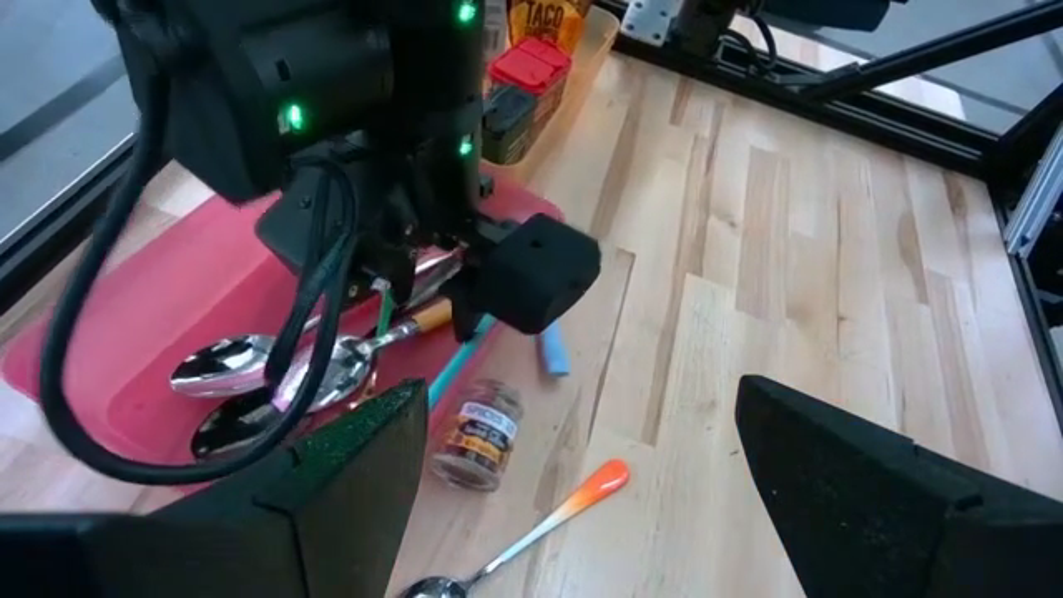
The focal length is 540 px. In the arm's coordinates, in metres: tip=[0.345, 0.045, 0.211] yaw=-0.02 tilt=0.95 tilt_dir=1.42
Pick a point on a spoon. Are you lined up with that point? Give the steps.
Spoon: at (607, 480)
Spot straight below the gripper: (482, 565)
Error right in the picture: about 0.073 m
Error up in the picture: about 0.049 m
Picture right, in the arm's axes = (cos(yaw), sin(yaw)) = (cos(-0.02), sin(-0.02)) = (1.000, -0.020)
Picture up, in the arm's axes = (-sin(yaw), cos(yaw)) = (0.020, 1.000)
Move = error right * picture right + error up * picture up = 0.073 * (1.000, -0.020) + 0.049 * (0.020, 1.000) = (0.074, 0.048) m
New position = tip + move = (0.345, 0.045) + (0.074, 0.048) = (0.419, 0.093) m
Distance to move = sqrt(0.074^2 + 0.048^2) = 0.088 m
Lined up (within 0.02 m)? 0.088 >= 0.02, so no
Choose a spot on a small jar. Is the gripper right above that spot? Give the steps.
Small jar: at (470, 459)
Spot straight below the gripper: (482, 565)
Error right in the picture: about -0.013 m
Error up in the picture: about 0.047 m
Picture right, in the arm's axes = (cos(yaw), sin(yaw)) = (cos(-0.02), sin(-0.02)) = (1.000, -0.020)
Picture up, in the arm's axes = (-sin(yaw), cos(yaw)) = (0.020, 1.000)
Move = error right * picture right + error up * picture up = -0.013 * (1.000, -0.020) + 0.047 * (0.020, 1.000) = (-0.012, 0.047) m
New position = tip + move = (0.345, 0.045) + (-0.012, 0.047) = (0.333, 0.092) m
Distance to move = sqrt((-0.012)^2 + 0.047^2) = 0.049 m
Lined up (within 0.02 m)? 0.049 >= 0.02, so no
